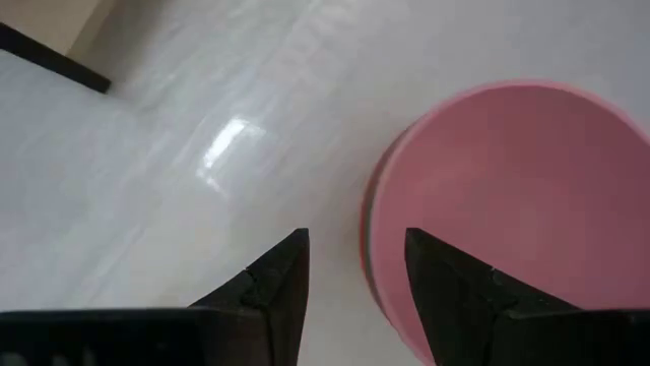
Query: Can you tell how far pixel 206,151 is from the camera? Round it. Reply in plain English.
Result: It's about 9 in away.
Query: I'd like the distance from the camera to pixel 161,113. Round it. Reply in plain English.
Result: Approximately 9 in.
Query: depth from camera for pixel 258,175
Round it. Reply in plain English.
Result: It's roughly 10 in from the lens.
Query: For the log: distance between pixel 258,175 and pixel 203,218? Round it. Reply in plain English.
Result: Best guess: 2 in.
